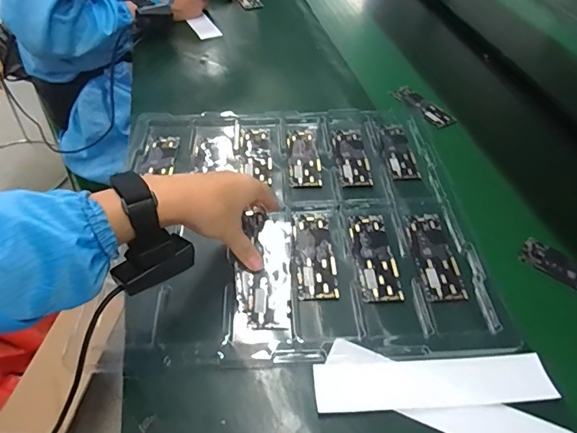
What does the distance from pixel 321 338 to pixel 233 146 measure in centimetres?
32.6

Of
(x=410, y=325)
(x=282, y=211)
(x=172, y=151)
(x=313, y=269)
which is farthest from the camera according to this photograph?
(x=172, y=151)

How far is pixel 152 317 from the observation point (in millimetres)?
444

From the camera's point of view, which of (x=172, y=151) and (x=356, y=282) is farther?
(x=172, y=151)

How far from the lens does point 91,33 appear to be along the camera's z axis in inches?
30.37

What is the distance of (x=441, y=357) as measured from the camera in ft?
1.398

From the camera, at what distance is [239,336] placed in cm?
44.0

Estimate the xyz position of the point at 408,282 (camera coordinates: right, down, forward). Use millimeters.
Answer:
(132, 73, 486)

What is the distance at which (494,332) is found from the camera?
0.447 meters

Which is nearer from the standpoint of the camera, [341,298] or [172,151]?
[341,298]

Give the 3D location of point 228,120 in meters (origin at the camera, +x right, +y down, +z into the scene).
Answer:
(-0.092, -0.148, 0.684)

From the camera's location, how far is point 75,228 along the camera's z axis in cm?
34.3

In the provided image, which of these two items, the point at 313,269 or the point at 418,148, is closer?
the point at 313,269

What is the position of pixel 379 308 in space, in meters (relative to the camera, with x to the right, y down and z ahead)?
(0.095, 0.096, 0.464)

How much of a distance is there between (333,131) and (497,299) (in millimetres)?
338

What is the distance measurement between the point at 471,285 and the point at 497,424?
146 mm

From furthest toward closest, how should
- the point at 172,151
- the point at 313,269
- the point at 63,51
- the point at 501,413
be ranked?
the point at 63,51 > the point at 172,151 > the point at 313,269 > the point at 501,413

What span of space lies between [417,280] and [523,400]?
0.487 ft

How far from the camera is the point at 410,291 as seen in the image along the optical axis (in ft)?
1.571

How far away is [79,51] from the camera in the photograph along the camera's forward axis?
77.4 centimetres

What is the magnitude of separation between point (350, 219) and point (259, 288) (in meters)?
0.155

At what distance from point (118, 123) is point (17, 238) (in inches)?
25.05

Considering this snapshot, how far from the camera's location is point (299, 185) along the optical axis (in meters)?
0.595
